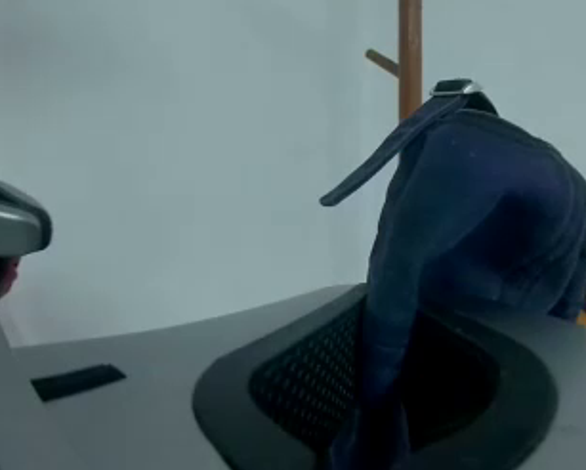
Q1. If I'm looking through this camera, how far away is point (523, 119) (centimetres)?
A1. I'd say 58.0 centimetres.

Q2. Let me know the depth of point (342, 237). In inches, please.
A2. About 44.5 inches.

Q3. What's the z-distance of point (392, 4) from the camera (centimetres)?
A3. About 66.5 centimetres from the camera.

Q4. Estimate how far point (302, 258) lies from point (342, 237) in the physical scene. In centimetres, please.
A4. About 22.1 centimetres apart.

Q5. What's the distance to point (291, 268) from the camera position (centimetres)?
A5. Roughly 94.9 centimetres from the viewpoint.

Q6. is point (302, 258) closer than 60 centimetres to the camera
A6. no

